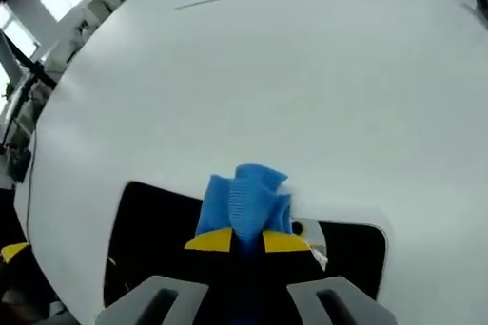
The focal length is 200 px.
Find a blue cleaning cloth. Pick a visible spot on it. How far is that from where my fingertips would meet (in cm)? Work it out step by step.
Where the fingertips would meet: pixel (252, 222), depth: about 12.8 cm
Blue cleaning cloth: pixel (243, 202), depth: about 10.9 cm
Ahead = object depth - fingertip depth = 10.9 - 12.8 = -1.9 cm
Right of the fingertips: about -0.7 cm
Down from the fingertips: about -2.1 cm
Straight-line distance = sqrt(ahead^2 + right^2 + down^2) = sqrt((-1.9)^2 + (-0.7)^2 + (-2.1)^2) = 2.9 cm
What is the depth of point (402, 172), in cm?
11.8
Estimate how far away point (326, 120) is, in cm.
15.6
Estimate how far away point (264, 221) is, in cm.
10.7
